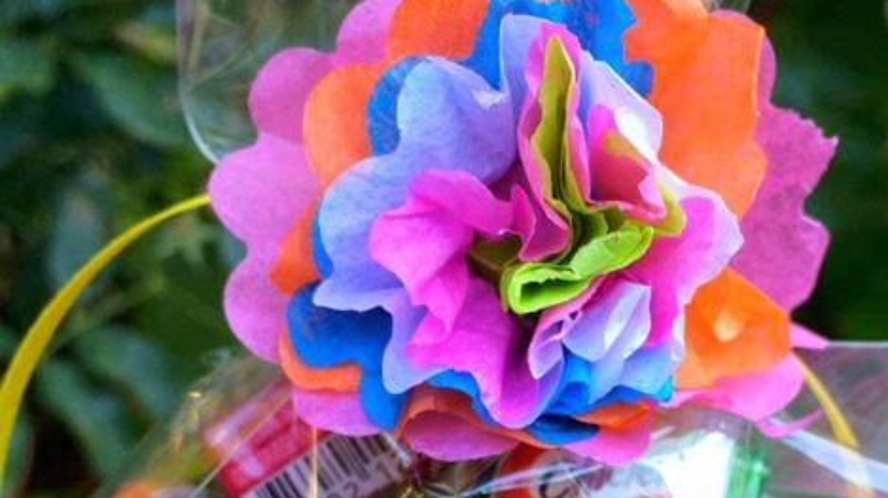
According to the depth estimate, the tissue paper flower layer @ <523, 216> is 7.1 inches from the camera.
